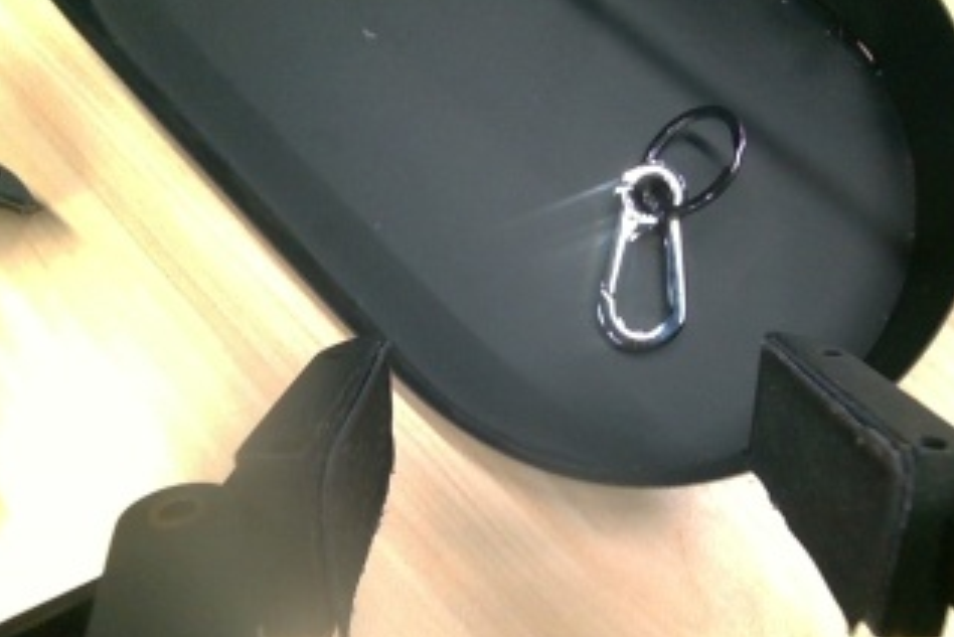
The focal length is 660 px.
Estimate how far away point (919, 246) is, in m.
0.166
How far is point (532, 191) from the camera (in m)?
0.182
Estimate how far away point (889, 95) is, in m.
0.175
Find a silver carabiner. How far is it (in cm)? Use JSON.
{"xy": [638, 221], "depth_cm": 17.8}
